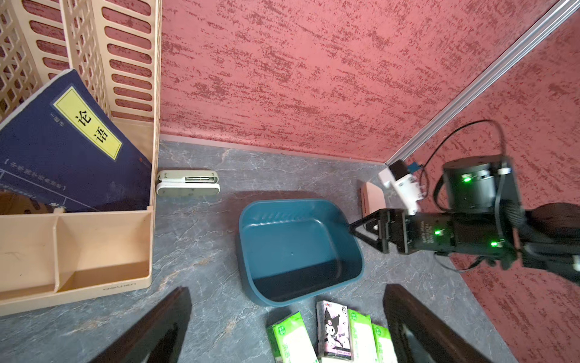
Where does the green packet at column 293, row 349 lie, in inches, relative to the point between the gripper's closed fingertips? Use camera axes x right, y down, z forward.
0.3, 7.1, 7.9
